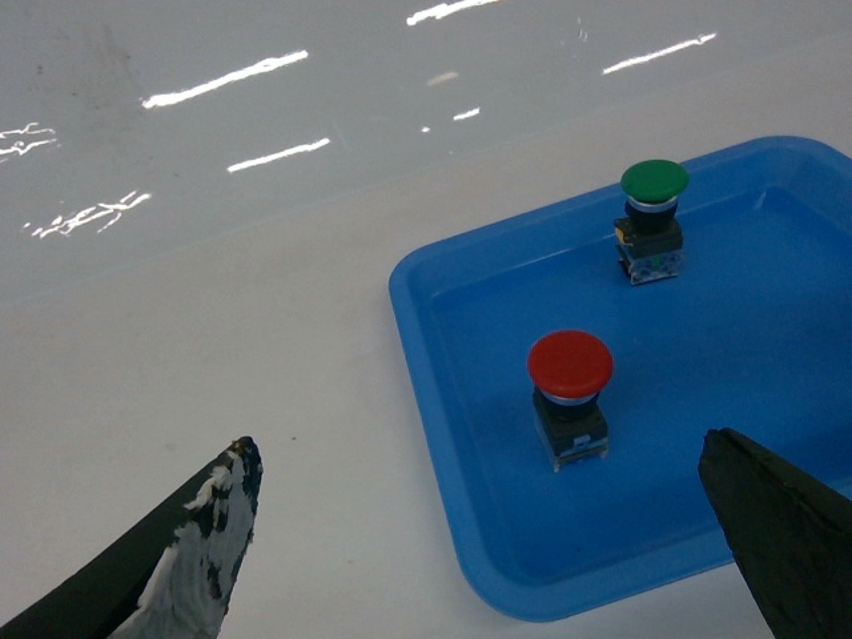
Relative to my gripper, is the blue tray at (738, 342) on the left or the right?
right
Determine whether the gripper is lined up with the green-capped button at (652, 180) to a tolerance of 2 inches. Return a boolean.
false
What is the separation between the fingertips and the red button at (569, 362)?
5.8 inches
How far must you still advance to be level with the green-capped button at (652, 180)?
9.5 inches
After a 13 inches push forward along its pointing axis, is the end effector still shy of the blue tray at (738, 342)? Return a boolean.
false
